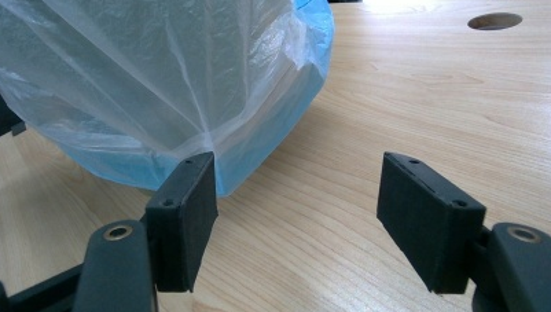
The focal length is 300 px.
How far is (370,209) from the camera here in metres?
0.195

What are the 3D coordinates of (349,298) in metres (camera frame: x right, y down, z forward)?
(0.039, 0.075, 0.157)

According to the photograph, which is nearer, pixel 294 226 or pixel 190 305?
pixel 190 305

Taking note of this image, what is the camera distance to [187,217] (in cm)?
7.3

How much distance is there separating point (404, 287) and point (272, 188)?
4.40 inches

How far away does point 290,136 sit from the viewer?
27.5 cm

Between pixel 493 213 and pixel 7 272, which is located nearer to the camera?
pixel 493 213

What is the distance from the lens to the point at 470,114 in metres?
0.237

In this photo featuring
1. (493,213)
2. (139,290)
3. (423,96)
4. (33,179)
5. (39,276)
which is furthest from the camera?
(33,179)

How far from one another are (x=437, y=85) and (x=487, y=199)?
0.135m

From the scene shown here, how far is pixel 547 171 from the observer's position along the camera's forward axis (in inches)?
7.19

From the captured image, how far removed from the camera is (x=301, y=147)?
0.260 meters

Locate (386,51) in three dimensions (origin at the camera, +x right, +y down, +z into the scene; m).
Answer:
(0.130, -0.123, 0.351)

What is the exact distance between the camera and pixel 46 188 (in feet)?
1.043

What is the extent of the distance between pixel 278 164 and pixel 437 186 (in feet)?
0.586

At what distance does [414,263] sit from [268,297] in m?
0.109

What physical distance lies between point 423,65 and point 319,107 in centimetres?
11.8

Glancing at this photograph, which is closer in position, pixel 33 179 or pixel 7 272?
pixel 7 272

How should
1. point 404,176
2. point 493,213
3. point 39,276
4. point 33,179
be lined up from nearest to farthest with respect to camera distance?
point 404,176 < point 493,213 < point 39,276 < point 33,179

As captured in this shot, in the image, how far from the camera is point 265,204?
0.222 meters

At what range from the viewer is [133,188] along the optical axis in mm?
276

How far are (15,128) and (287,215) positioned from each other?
52.2 centimetres

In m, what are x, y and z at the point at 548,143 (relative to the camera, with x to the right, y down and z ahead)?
(0.180, -0.008, 0.198)
